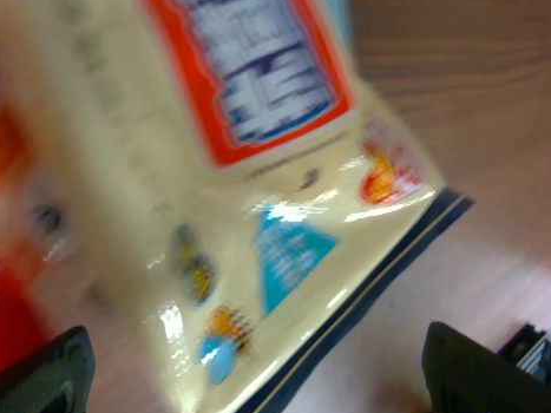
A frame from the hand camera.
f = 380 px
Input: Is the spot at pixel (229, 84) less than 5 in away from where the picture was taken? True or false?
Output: True
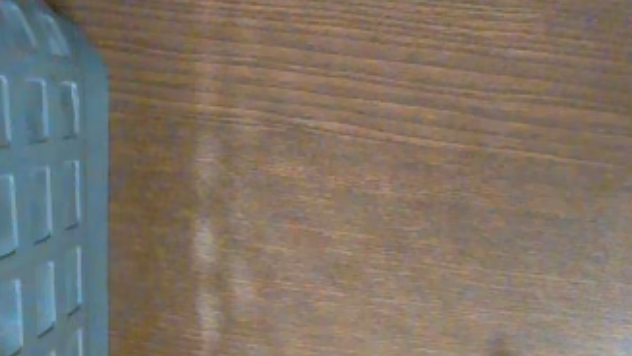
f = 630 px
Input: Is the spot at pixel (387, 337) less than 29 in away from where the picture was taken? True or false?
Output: True
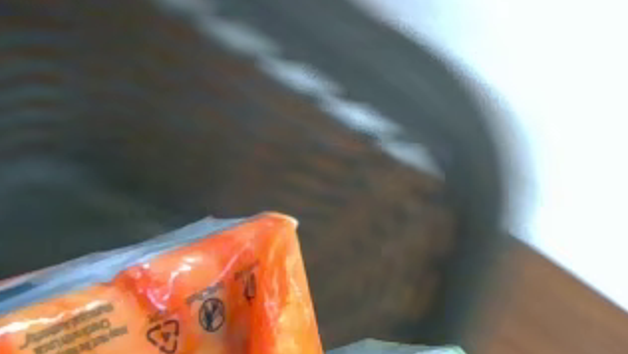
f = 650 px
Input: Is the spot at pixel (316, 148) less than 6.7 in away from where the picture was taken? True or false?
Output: False
